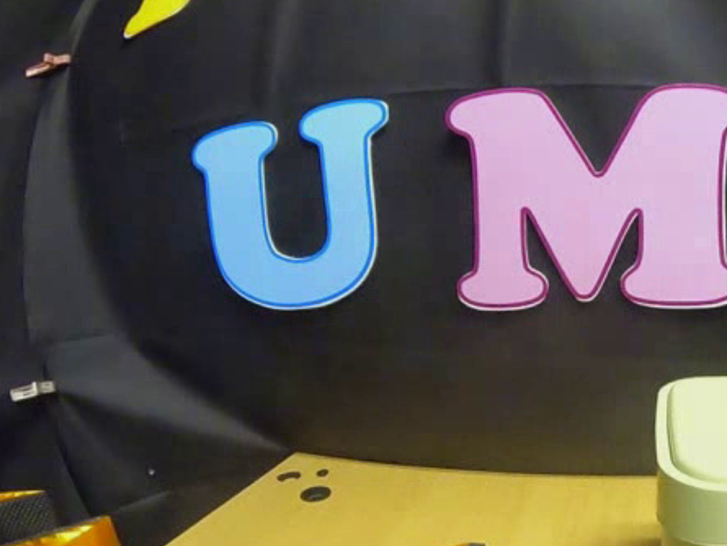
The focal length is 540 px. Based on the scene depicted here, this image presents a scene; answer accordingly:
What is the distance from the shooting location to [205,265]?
0.821 m

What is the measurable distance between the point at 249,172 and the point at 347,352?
1.086 feet

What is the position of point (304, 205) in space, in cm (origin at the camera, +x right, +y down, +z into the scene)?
(-8.7, -10.4, 72.4)

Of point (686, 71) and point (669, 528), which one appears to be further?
point (686, 71)

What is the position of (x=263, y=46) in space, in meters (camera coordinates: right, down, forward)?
(-0.186, -0.361, 0.696)

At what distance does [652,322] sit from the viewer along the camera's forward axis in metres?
0.568

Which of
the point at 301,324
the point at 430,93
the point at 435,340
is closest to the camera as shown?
the point at 430,93

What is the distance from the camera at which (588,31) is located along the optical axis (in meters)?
0.526

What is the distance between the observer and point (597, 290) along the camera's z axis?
590 mm

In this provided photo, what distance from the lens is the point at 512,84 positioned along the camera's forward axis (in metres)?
0.581

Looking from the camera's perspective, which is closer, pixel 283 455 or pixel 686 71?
pixel 686 71

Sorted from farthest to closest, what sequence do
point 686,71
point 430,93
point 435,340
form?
point 435,340 > point 430,93 > point 686,71

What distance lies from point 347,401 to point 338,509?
0.199 metres

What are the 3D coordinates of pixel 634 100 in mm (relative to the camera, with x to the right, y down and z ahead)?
(288, -237, 518)

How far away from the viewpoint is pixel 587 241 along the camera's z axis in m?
0.580

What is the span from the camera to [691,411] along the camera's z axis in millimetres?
303

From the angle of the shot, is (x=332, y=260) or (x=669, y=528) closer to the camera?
(x=669, y=528)

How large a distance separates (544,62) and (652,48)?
0.129 m

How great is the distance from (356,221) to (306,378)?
0.317 meters

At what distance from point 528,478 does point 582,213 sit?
1.639 feet

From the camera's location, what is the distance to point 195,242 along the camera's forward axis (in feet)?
2.680

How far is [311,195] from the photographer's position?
2.356ft

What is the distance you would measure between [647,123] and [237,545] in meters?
0.866
